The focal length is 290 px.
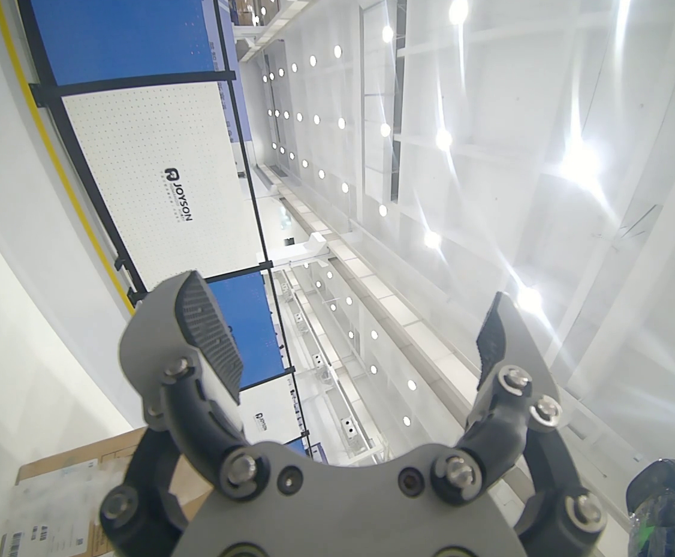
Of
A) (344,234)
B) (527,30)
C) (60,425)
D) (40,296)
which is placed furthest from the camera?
(344,234)

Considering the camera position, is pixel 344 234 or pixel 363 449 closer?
pixel 363 449

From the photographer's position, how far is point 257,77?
334.07 inches

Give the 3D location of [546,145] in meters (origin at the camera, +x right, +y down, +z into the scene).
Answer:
(2.510, -1.607, 3.260)

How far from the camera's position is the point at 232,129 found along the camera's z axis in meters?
2.020

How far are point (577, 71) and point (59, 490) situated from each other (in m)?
4.438

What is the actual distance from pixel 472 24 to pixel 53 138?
4.564 metres

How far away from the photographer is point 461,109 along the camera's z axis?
4.062 metres

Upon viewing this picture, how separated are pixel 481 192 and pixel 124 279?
4505 mm

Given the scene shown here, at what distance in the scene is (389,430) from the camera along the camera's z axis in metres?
6.140

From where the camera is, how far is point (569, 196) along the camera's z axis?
10.580ft

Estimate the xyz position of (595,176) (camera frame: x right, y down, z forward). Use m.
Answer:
(2.842, -1.128, 2.918)

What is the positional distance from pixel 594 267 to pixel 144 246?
4578mm

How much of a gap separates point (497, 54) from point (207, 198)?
3.878 m

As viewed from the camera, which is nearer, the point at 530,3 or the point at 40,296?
the point at 40,296

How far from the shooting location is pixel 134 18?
5.274 feet

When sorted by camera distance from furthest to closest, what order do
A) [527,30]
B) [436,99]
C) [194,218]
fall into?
[436,99]
[527,30]
[194,218]

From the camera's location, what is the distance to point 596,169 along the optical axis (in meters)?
2.884

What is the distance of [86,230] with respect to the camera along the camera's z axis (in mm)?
1818

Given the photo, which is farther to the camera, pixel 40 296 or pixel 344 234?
pixel 344 234

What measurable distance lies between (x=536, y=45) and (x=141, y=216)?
434.5 cm

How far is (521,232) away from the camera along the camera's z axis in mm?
3883

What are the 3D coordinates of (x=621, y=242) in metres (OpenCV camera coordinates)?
(3.100, -0.394, 2.863)
